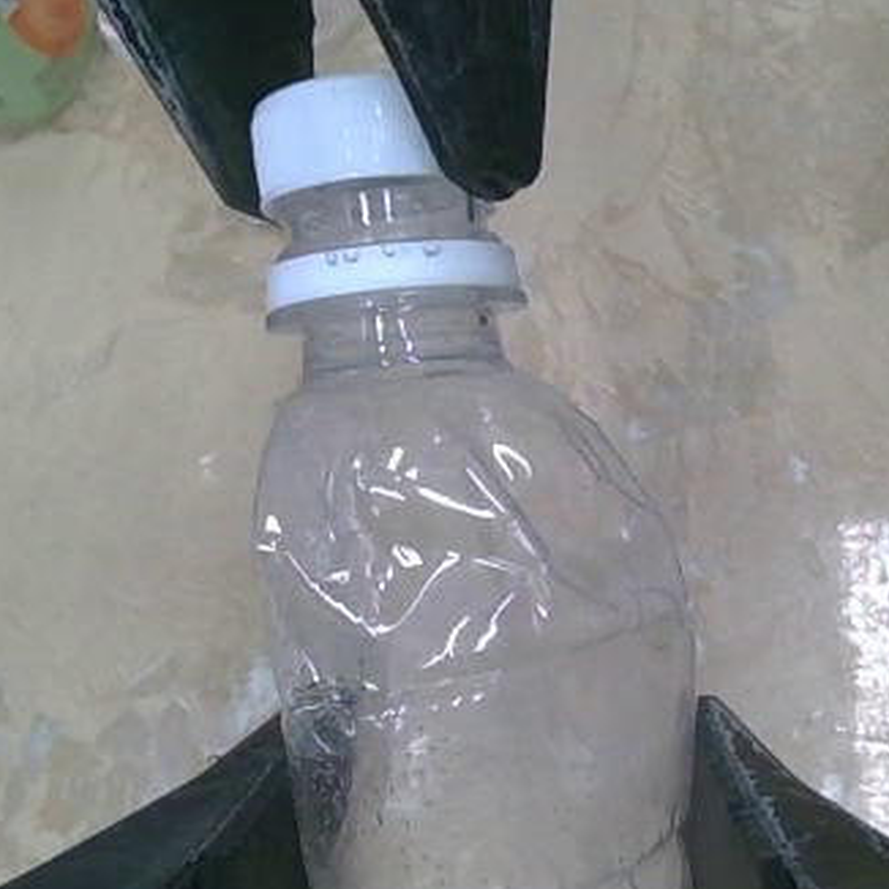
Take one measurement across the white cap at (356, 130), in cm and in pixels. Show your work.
Physical size ~ 1.9 cm
Endpoints: (255, 152), (416, 118)
Apparent size = sqrt((416 - 255)**2 + (152 - 118)**2) = 165 px
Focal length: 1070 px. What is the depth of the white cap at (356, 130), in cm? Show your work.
Distance = focal length * physical size / apparent size = 1070 * 1.9 / 165 = 12.3 cm
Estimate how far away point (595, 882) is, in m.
0.11
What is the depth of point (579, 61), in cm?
41.4
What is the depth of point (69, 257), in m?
0.40
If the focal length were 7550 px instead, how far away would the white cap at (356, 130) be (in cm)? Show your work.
Distance = focal length * physical size / apparent size = 7550 * 1.9 / 165 = 86.9 cm
